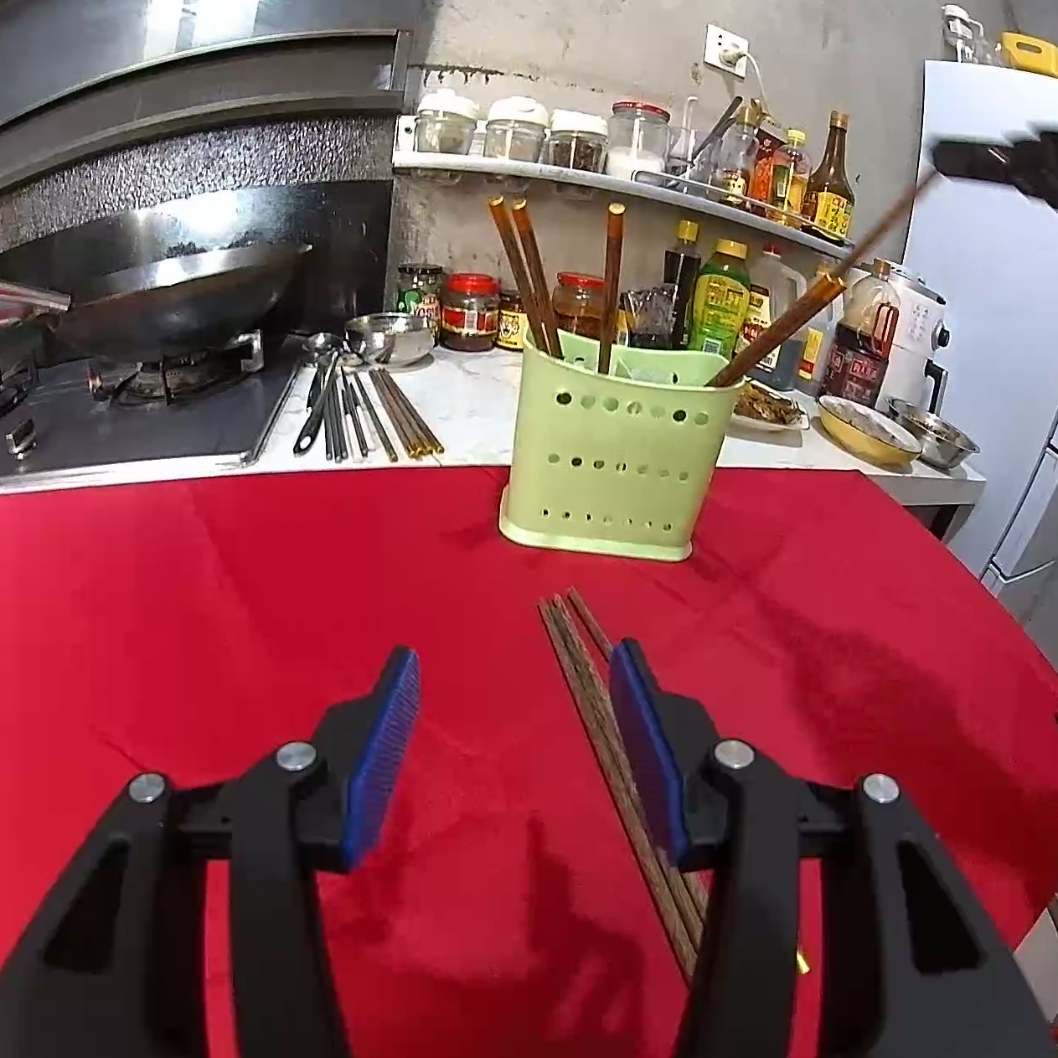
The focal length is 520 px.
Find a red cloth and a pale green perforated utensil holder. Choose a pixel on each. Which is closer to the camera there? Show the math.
Red cloth: at (96, 636), depth ≈ 23.0 cm
Pale green perforated utensil holder: at (613, 455), depth ≈ 31.5 cm
Comparison: 23.0 < 31.5
Closer: red cloth
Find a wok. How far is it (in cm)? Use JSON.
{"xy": [180, 303], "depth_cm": 38.1}
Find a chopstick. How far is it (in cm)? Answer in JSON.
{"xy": [604, 353], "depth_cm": 26.9}
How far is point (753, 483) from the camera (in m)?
0.474
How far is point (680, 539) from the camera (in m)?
0.353
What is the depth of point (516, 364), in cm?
71.0
